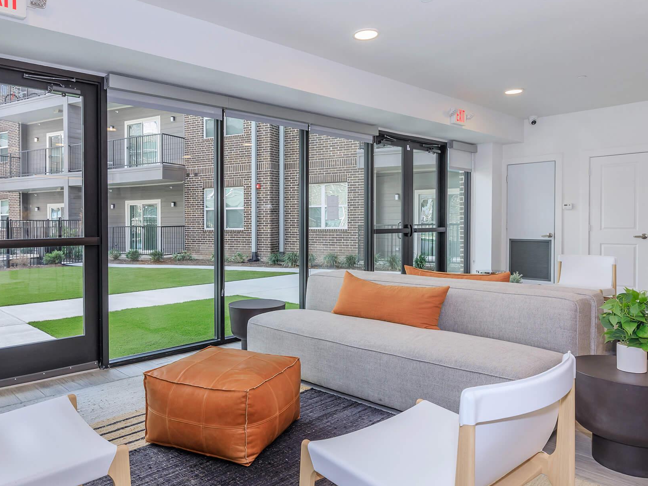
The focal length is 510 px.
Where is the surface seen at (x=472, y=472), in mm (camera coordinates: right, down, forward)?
(327, 506, 1104)

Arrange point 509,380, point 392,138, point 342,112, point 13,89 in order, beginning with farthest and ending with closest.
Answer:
point 392,138, point 342,112, point 13,89, point 509,380

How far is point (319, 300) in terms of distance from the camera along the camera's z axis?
385cm

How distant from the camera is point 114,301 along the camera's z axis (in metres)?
3.94

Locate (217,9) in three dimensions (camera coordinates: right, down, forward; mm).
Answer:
(-721, -1572, 3467)

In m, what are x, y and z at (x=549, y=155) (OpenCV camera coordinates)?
(3.08, -1.19, 7.09)

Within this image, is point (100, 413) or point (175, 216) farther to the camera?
point (175, 216)

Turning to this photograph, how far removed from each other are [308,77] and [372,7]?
3.34 ft

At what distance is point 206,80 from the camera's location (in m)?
3.98

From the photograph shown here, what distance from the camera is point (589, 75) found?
516 cm

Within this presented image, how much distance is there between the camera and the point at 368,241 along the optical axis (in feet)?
19.6

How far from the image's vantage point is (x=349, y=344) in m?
2.95

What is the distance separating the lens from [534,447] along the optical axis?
54.9 inches

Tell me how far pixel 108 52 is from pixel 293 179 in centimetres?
230

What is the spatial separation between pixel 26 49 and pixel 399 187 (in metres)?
4.31

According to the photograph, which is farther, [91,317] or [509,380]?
[91,317]

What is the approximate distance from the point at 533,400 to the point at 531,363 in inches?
51.8

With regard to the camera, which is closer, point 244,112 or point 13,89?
point 13,89

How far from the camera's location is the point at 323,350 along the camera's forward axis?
10.2 ft

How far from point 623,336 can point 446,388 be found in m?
0.82

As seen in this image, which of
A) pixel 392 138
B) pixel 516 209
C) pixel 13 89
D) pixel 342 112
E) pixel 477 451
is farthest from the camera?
pixel 516 209

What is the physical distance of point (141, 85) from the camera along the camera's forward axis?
12.7 ft

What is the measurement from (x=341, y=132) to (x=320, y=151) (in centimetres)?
31
